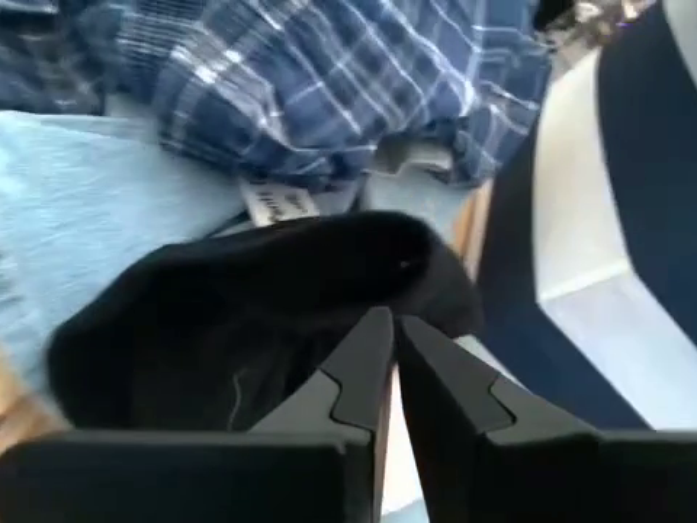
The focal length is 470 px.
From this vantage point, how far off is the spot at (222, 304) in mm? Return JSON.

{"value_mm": 153}

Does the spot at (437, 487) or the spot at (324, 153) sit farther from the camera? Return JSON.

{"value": "spot at (324, 153)"}

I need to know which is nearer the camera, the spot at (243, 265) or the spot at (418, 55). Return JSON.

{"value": "spot at (243, 265)"}

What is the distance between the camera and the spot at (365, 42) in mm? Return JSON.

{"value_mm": 182}

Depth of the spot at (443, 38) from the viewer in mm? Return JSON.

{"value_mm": 229}

